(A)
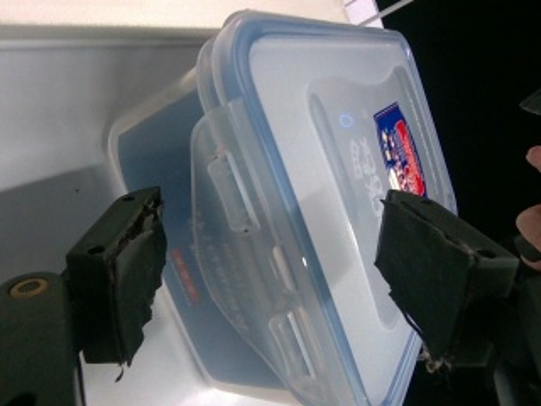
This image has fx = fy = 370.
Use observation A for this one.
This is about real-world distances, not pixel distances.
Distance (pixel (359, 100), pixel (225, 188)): 71 millimetres.
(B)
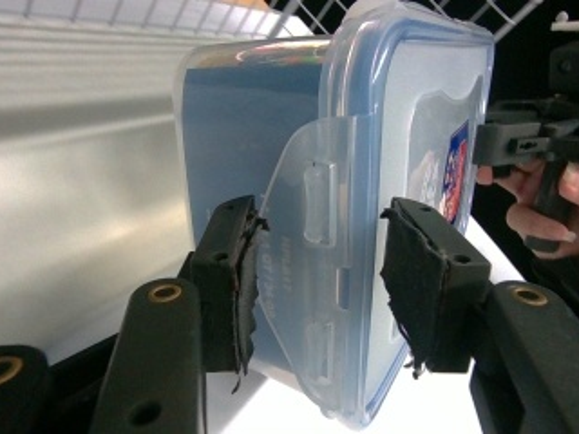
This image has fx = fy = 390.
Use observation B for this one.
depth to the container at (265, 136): 106 millimetres.
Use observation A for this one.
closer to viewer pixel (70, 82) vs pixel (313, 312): Pixel (313, 312).
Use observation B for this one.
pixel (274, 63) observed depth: 99 millimetres.
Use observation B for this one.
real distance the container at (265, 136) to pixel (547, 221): 270 millimetres.
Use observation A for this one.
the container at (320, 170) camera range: 107 millimetres.
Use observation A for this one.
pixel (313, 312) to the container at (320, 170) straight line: 40 millimetres.
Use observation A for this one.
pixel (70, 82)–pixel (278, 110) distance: 78 millimetres.
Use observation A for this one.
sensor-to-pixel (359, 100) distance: 136 millimetres.
